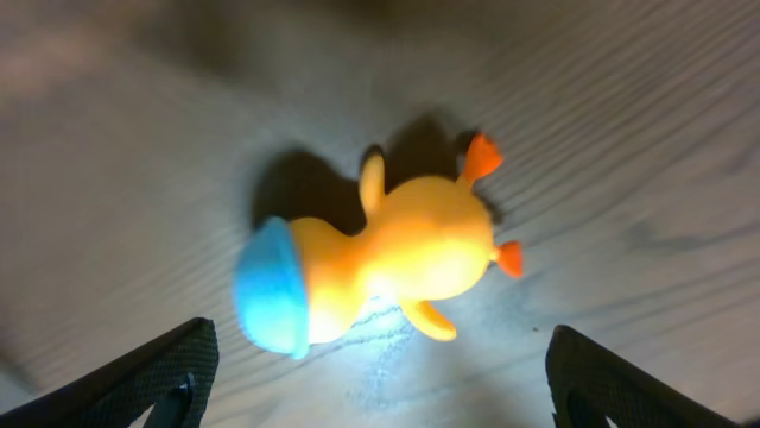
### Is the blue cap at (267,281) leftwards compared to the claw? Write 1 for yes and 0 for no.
1

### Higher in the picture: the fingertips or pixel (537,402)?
the fingertips

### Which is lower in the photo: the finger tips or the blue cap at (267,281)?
the finger tips

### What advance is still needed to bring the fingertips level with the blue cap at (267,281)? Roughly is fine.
0.04 metres

